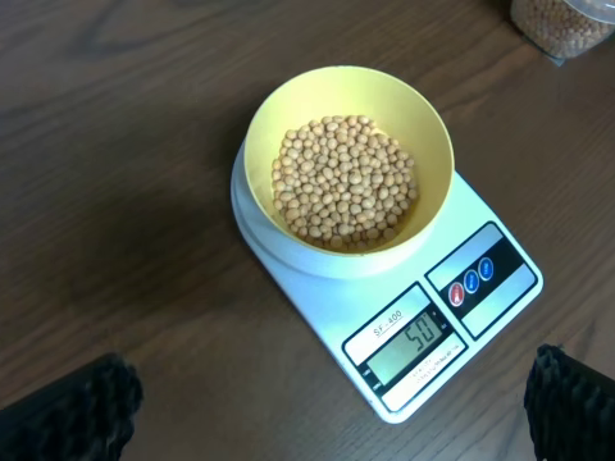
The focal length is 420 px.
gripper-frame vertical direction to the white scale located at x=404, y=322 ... down
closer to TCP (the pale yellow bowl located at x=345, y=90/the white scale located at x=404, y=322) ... white scale
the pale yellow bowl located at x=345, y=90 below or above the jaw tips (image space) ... above
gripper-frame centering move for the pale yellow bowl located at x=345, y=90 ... right 7 mm; up 36 mm
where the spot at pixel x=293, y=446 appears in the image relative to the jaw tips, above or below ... below
